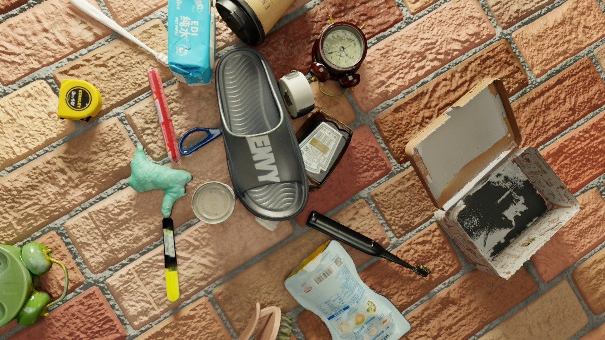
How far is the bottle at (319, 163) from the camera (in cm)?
65.9
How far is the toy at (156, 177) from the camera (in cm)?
63.7
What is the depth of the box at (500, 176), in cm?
66.5
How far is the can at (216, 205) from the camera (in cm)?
59.5
